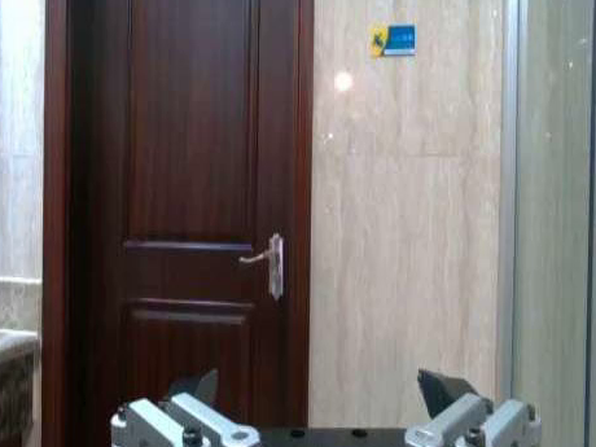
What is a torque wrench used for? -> Tightening bolts to a set torque
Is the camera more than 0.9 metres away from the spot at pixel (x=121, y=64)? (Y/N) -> Y.
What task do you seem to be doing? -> I seem to be approaching a closed door, perhaps to open it by its handle.
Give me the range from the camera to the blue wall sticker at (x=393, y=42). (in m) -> 1.20 metres.
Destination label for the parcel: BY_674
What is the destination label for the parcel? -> BY_674
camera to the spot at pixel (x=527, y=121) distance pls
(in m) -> 1.06 metres.
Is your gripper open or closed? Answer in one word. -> Open
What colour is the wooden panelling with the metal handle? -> It is a dark reddish brown.
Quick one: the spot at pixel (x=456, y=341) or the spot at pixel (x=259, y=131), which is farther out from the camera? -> The spot at pixel (x=259, y=131).
